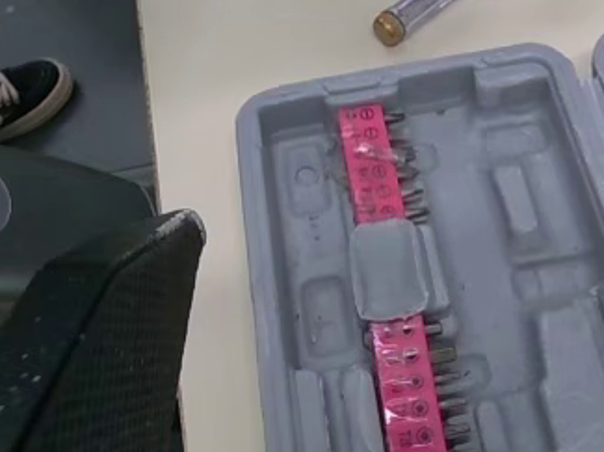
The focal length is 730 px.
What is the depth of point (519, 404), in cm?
21.4
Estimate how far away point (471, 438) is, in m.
0.211
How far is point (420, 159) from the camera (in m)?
0.255
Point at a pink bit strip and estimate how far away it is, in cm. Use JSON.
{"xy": [402, 352], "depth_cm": 21.8}
